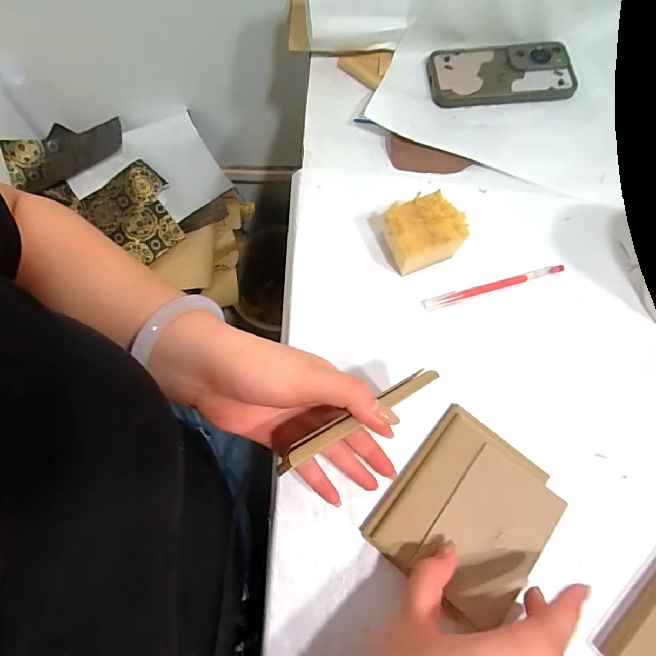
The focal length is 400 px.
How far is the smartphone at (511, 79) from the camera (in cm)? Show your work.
Edge pixels: (427, 80), (573, 69)
Real size across the line of sight ≈ 17.6 cm
Apparent size = √((573 - 427)² + (80 - 69)²) = 146 px
Depth = focal length × real size / apparent size = 400 × 17.6 / 146 = 48.2 cm
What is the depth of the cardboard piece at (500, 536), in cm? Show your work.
Edge pixels: (532, 473), (449, 605)
Real size across the line of sight ≈ 12.0 cm
Apparent size = √((532 - 449)² + (605 - 473)²) = 156 px
Depth = focal length × real size / apparent size = 400 × 12.0 / 156 = 30.8 cm
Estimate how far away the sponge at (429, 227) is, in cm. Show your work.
Edge pixels: (385, 245), (465, 214)
Real size across the line of sight ≈ 8.4 cm
Apparent size = √((465 - 385)² + (245 - 214)²) = 86 px
Depth = focal length × real size / apparent size = 400 × 8.4 / 86 = 39.1 cm
